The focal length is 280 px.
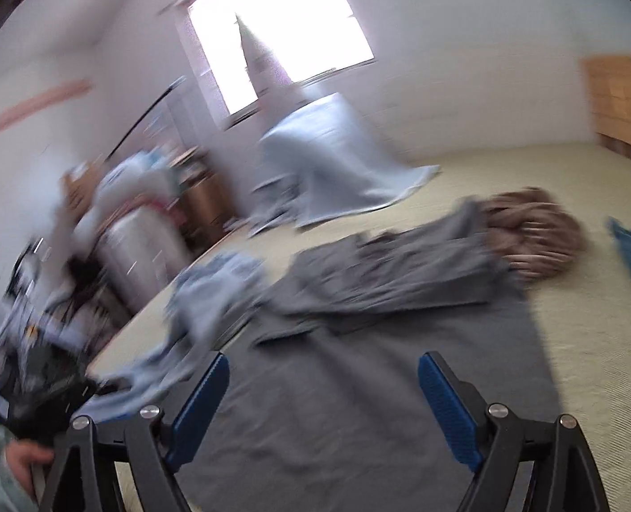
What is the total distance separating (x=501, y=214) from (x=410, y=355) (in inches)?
11.94

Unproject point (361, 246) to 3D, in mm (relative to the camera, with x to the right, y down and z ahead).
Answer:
(102, -21, 600)

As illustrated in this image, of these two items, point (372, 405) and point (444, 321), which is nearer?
point (372, 405)

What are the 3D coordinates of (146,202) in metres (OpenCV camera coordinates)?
(-0.856, -0.287, 1.185)

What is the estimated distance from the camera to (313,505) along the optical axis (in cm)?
17.9

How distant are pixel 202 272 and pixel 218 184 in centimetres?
110.4

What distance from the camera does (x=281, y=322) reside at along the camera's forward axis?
441 millimetres

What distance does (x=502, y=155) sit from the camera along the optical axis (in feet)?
3.02

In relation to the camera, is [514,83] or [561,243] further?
[514,83]

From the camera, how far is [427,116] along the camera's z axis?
111.3 centimetres

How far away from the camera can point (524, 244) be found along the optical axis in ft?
1.17

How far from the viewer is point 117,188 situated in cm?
117.4

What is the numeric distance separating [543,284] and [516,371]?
0.554 feet

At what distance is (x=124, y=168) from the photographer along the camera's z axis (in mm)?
1217

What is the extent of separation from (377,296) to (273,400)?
0.21 meters

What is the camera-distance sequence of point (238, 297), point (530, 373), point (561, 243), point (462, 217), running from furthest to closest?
point (238, 297)
point (462, 217)
point (561, 243)
point (530, 373)

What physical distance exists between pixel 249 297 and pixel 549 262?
55.1 cm

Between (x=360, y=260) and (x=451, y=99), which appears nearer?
(x=360, y=260)

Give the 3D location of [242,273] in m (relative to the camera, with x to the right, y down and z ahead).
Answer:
(-0.178, 0.042, 0.654)

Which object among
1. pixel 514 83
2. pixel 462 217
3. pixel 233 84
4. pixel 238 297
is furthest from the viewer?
pixel 233 84

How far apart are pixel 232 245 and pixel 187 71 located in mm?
1335

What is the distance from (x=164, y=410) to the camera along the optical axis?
0.216 feet

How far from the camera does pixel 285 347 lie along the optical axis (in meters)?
0.41
